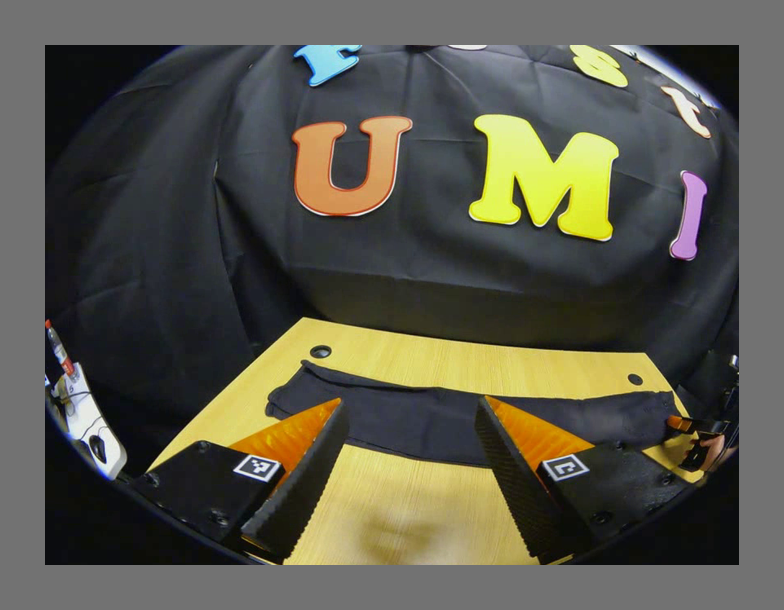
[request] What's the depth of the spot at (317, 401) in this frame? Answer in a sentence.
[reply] The distance between the lens and the spot at (317, 401) is 44 cm.
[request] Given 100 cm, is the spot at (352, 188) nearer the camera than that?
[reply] Yes.
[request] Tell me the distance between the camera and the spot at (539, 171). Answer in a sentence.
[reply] Looking through the camera, the spot at (539, 171) is about 42 cm away.
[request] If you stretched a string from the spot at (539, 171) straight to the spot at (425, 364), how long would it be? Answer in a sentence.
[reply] The distance from the spot at (539, 171) to the spot at (425, 364) is 55 cm.
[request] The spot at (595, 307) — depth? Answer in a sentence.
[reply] Looking through the camera, the spot at (595, 307) is about 51 cm away.
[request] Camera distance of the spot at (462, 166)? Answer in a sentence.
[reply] The z-distance from the camera to the spot at (462, 166) is 47 cm.
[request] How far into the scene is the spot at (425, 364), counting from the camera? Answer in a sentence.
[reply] The distance from the camera to the spot at (425, 364) comes out to 58 cm.
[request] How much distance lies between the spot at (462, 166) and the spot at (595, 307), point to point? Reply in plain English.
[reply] Straight-line distance, the spot at (462, 166) to the spot at (595, 307): 51 cm.
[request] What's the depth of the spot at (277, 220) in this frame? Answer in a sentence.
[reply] The picture puts the spot at (277, 220) at a depth of 62 cm.
